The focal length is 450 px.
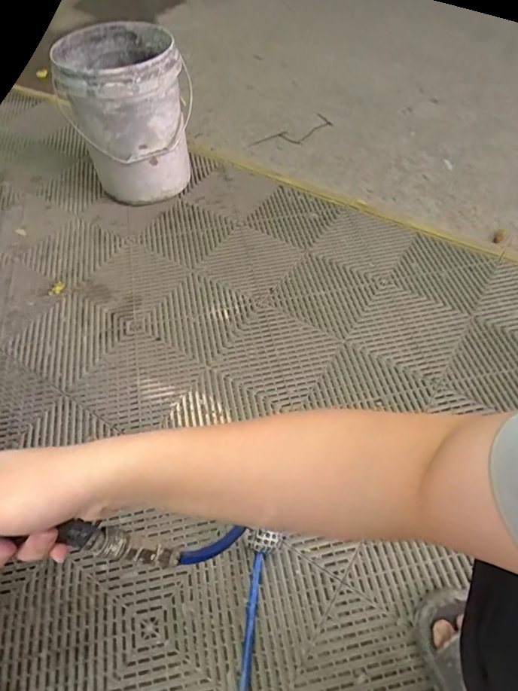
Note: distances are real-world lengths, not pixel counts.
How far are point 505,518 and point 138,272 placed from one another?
1019 mm

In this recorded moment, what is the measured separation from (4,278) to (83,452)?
0.974 metres

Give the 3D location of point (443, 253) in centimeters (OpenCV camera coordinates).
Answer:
(47.9, -23.9, 115.7)

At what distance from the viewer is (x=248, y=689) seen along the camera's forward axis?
608 millimetres

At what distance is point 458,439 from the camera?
0.308m

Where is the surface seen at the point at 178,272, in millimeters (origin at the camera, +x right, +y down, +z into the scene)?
(-205, -186, 1130)

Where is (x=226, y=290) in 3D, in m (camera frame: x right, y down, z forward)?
(-0.080, -0.133, 1.084)

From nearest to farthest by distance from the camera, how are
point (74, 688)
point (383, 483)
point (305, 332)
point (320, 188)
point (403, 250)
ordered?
point (383, 483) → point (74, 688) → point (305, 332) → point (403, 250) → point (320, 188)

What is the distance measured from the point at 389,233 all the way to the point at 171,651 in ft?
3.509

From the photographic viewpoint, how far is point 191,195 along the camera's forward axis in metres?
1.311

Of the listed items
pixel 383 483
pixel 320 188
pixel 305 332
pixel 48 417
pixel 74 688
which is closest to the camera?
pixel 383 483

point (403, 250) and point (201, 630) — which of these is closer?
point (201, 630)

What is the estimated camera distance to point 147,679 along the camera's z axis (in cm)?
62.4

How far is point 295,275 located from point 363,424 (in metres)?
0.821

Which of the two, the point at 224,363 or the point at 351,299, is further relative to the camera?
the point at 351,299

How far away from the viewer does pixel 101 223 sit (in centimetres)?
123.8

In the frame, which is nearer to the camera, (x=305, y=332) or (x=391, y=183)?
(x=305, y=332)

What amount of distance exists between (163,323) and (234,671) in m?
0.672

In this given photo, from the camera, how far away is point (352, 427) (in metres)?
0.331

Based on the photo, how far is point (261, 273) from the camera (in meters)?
1.126

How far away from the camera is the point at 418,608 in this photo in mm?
652

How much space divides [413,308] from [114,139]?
2.712 ft

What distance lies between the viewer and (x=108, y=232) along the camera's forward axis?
1.214 metres
